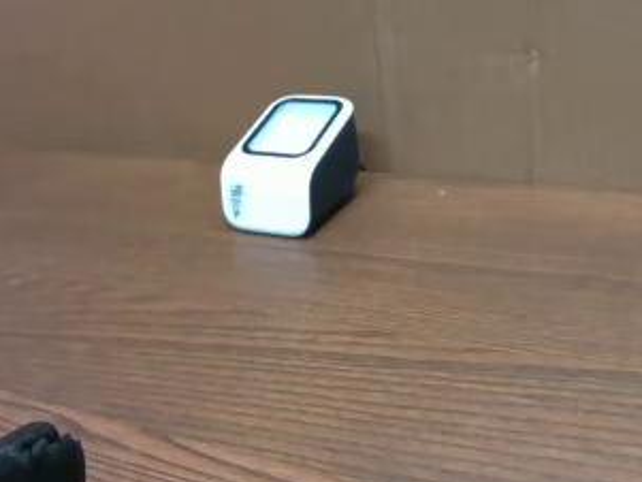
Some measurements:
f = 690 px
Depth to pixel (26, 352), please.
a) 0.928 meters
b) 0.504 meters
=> b) 0.504 meters
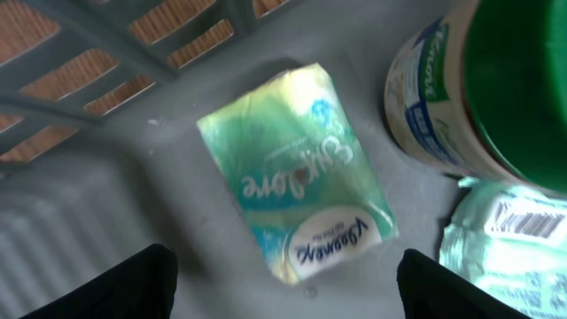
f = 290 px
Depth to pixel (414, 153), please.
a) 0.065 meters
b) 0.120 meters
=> b) 0.120 meters
